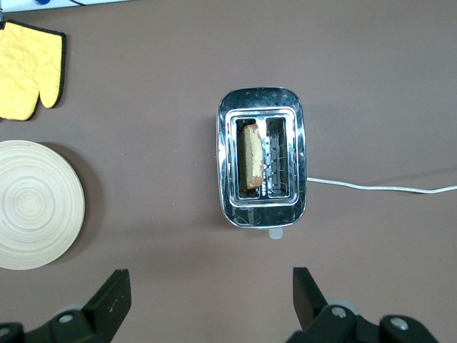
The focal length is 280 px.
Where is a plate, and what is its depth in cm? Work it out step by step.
Location: (41, 196)
Edge pixels: (42, 145), (42, 265)
Size in pixels = 265 - 145 = 120 px
Real size ~ 28.4 cm
Distance from the camera = focal length * real size / size in pixels = 280 * 28.4 / 120 = 66.3 cm
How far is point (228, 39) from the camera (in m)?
0.66
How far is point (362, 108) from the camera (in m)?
0.65
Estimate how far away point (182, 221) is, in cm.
66.8
